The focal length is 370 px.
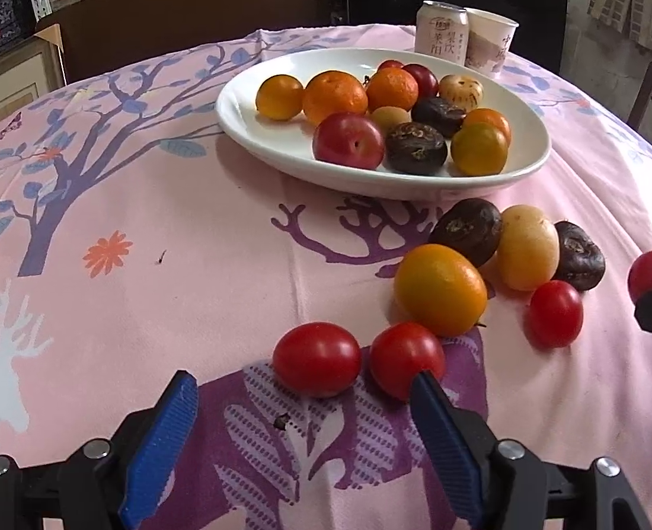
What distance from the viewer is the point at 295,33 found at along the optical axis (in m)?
0.483

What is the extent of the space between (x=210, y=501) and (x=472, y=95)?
1.062 ft

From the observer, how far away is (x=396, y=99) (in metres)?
0.244

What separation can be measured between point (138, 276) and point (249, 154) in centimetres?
11.9

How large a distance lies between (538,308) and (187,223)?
0.189m

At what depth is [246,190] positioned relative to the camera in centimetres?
21.7

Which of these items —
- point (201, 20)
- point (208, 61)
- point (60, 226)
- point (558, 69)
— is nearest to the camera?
point (60, 226)

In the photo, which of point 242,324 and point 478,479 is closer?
point 478,479

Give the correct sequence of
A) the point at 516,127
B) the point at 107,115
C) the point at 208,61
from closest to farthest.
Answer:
1. the point at 516,127
2. the point at 107,115
3. the point at 208,61

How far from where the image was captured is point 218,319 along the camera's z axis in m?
0.157

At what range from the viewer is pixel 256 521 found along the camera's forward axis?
103 millimetres

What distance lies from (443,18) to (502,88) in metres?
0.128

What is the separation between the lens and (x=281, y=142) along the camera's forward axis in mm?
248

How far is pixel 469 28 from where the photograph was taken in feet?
1.158

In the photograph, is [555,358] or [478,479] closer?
[478,479]

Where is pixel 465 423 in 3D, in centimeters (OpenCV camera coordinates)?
(3.7, 4.1, 8.4)

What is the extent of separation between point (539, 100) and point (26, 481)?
506 mm

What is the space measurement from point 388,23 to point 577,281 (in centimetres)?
106.1

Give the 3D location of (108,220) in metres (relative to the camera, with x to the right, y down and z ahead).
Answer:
(-0.137, -0.030, 0.201)

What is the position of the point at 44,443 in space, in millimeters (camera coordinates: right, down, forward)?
(-122, 77, 109)

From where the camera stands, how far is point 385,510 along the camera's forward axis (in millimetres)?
107

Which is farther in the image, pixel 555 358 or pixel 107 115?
pixel 107 115

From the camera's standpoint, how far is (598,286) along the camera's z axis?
0.175 m
